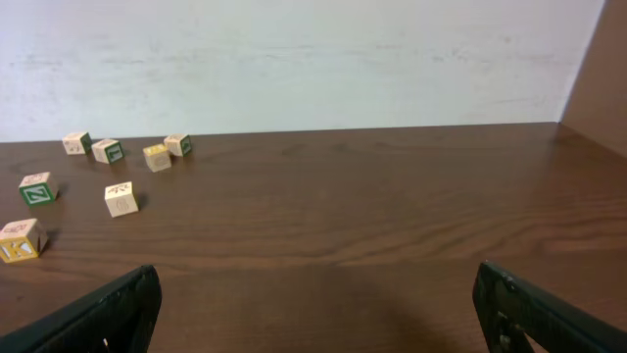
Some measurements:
**If you want to line up with the pale block at [119, 192], is it a left or a right move?**
Left

**Does the TCP fall short of the pale block at [119, 192] after 40 centimetres along its heading?**
Nope

